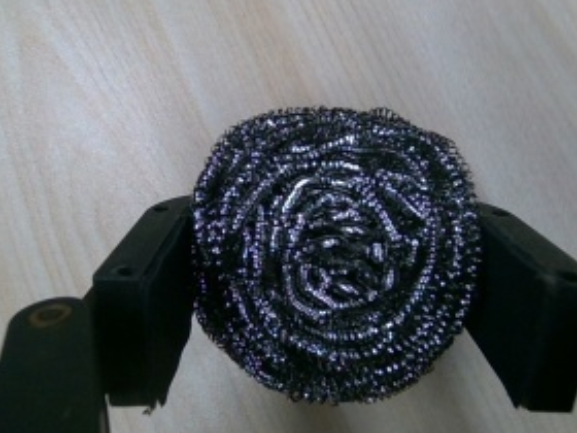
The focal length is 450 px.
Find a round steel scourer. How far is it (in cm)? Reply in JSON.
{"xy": [336, 246], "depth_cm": 6.9}
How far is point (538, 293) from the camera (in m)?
0.065
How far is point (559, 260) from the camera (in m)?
0.068
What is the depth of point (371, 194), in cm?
6.8
